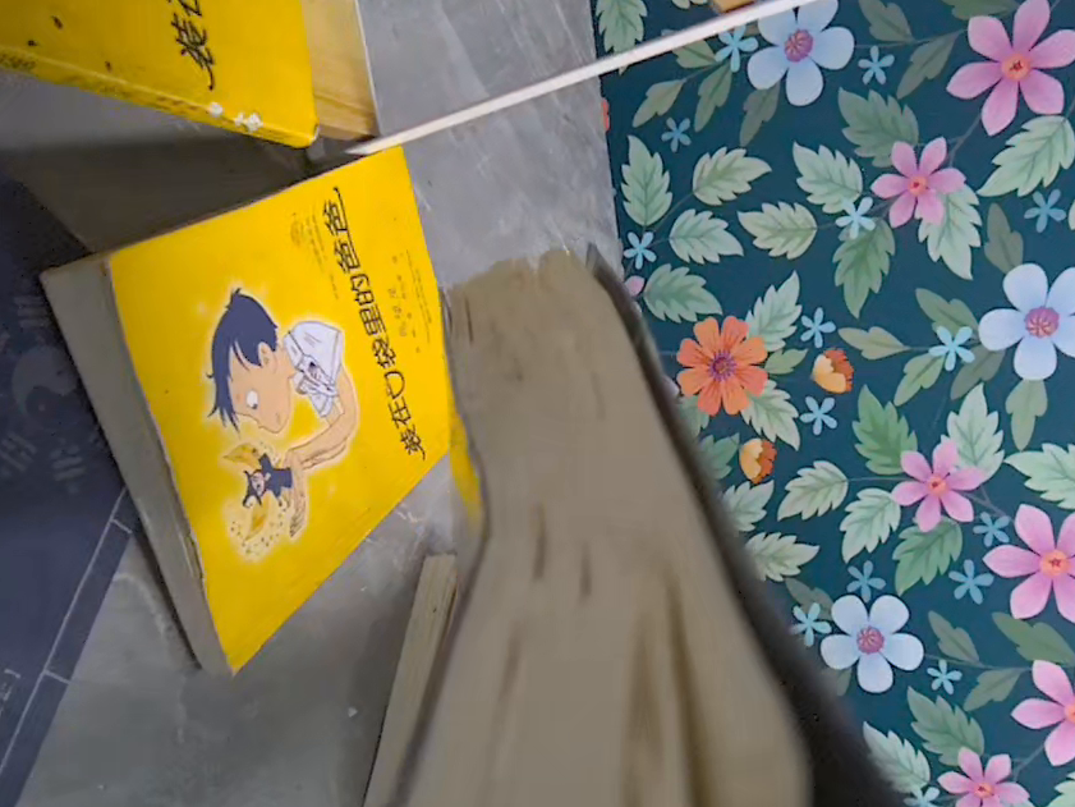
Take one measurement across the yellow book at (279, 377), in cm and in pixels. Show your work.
Physical size ≈ 13.8 cm
Endpoints: (221, 215), (345, 558)
Size in the image = √((345 − 221)² + (558 − 215)²) = 365 px
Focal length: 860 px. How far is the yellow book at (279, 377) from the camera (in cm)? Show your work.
Depth = focal length × physical size ÷ size in the image = 860 × 13.8 ÷ 365 = 32.5 cm
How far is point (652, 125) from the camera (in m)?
0.815
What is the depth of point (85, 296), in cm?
25.6
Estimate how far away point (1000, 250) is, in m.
0.712
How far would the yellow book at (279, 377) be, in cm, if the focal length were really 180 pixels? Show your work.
Depth = focal length × physical size ÷ size in the image = 180 × 13.8 ÷ 365 = 6.8 cm
